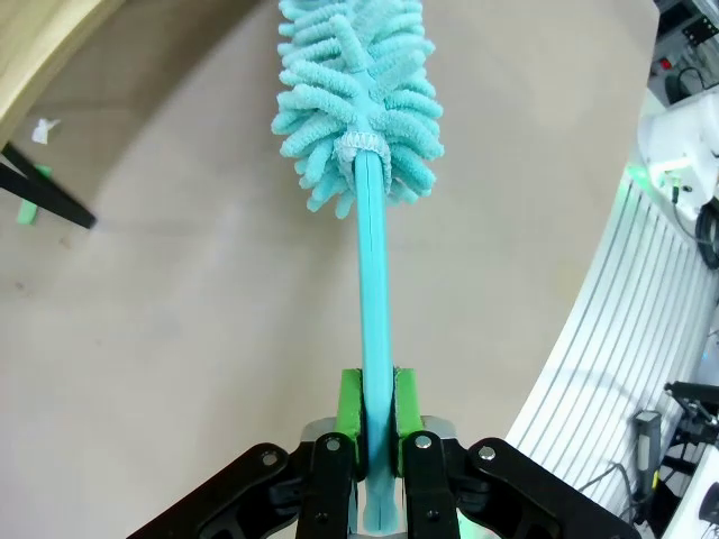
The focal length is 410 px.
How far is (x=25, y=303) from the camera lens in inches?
9.74

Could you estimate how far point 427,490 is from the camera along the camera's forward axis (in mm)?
85

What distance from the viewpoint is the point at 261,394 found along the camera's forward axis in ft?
0.96

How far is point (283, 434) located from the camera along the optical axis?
0.965 ft

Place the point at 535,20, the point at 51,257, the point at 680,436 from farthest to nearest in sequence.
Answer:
the point at 680,436
the point at 535,20
the point at 51,257

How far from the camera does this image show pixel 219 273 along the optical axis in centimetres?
29.1

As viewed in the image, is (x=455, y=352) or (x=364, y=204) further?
(x=455, y=352)

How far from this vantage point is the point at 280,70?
311 mm

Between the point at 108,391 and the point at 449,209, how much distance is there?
0.32 meters

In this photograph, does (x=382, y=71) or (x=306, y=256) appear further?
(x=306, y=256)

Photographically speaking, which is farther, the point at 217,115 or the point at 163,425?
the point at 217,115

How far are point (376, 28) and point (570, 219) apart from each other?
0.31 meters

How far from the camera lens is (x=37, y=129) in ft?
0.84

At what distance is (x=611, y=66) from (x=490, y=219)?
0.31m

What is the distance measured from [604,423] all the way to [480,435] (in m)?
0.36

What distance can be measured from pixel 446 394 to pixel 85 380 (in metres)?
0.29

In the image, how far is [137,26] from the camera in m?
0.28

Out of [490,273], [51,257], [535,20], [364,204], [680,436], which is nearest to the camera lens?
[364,204]

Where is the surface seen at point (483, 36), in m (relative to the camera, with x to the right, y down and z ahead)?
(0.123, -0.251, 0.364)

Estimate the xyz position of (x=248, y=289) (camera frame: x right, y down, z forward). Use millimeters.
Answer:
(-87, 10, 295)

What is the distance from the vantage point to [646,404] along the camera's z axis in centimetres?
56.9

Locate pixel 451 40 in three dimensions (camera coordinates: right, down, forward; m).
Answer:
(0.084, -0.234, 0.354)

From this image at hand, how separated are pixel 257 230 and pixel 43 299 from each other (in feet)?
0.62
